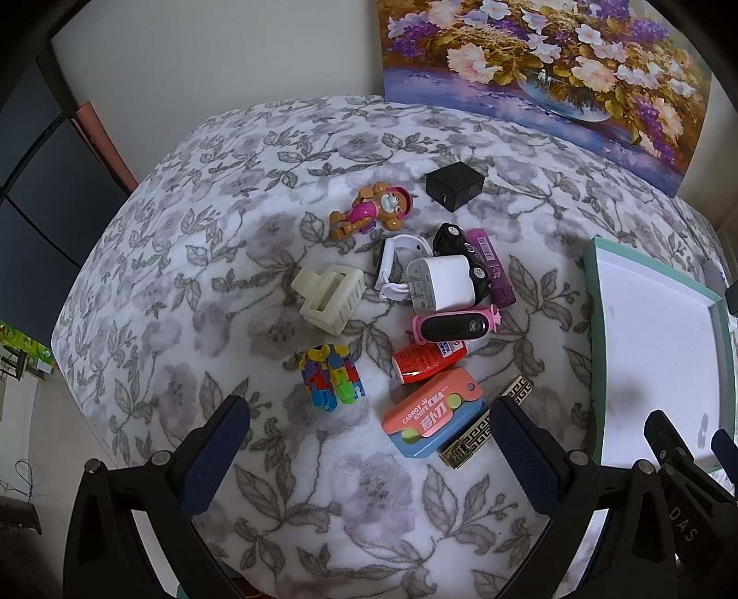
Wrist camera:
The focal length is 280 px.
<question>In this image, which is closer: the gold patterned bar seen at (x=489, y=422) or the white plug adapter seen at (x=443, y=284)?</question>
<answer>the gold patterned bar</answer>
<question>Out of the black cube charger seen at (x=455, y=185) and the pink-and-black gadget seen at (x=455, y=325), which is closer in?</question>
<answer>the pink-and-black gadget</answer>
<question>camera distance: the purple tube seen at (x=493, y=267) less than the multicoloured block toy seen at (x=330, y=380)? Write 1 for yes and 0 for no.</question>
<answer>0</answer>
